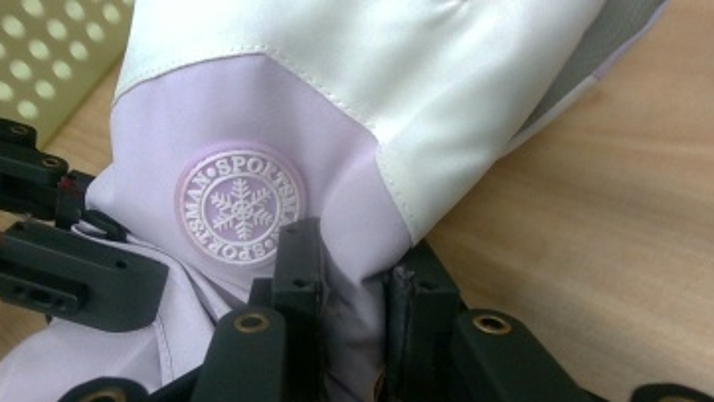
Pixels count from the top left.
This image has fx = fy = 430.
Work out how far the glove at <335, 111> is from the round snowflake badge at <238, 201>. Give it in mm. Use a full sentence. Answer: The 3D distance between the glove at <335, 111> and the round snowflake badge at <238, 201> comes to 27 millimetres.
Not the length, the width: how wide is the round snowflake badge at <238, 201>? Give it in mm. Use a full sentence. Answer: The breadth of the round snowflake badge at <238, 201> is about 22 millimetres.
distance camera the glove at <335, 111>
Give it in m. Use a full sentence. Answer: In this image, the depth of the glove at <335, 111> is roughly 0.084 metres.
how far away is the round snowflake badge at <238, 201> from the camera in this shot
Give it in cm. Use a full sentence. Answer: The round snowflake badge at <238, 201> lies at roughly 9.1 centimetres from the camera.
